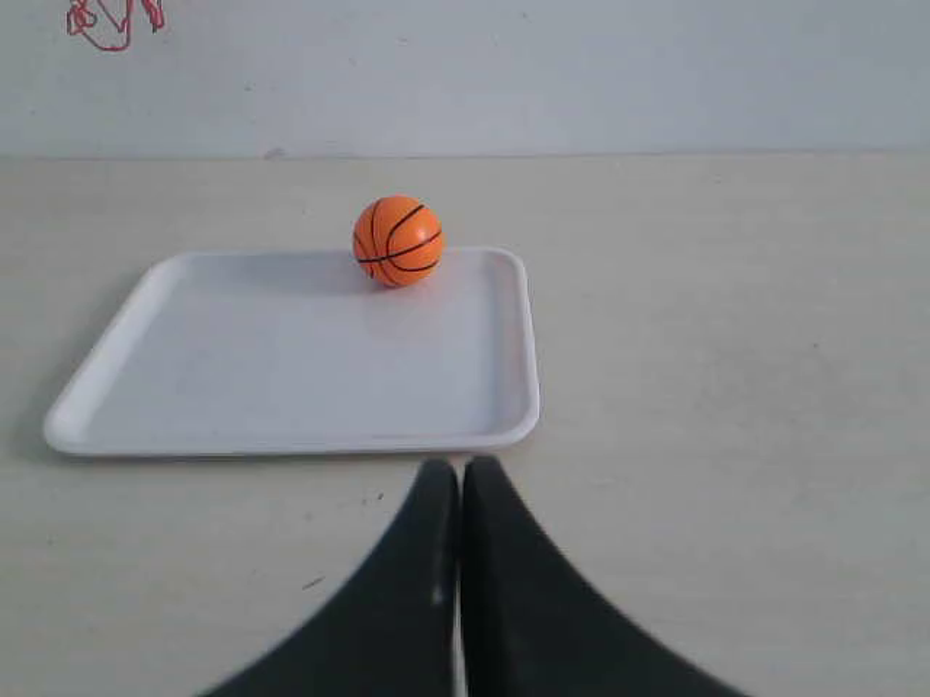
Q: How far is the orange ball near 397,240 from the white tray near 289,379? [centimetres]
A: 10.8 cm
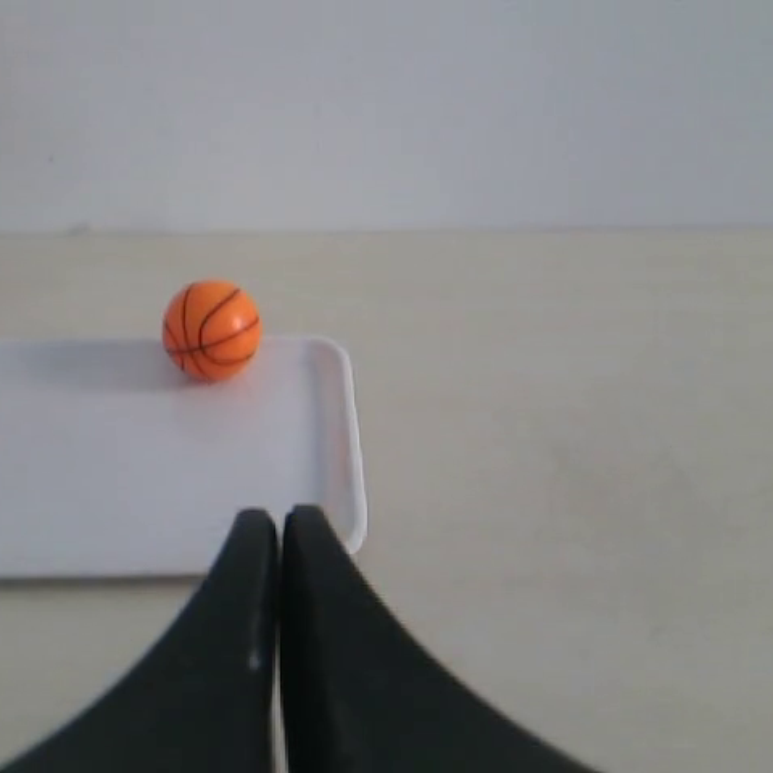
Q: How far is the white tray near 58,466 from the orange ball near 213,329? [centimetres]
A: 11.3 cm
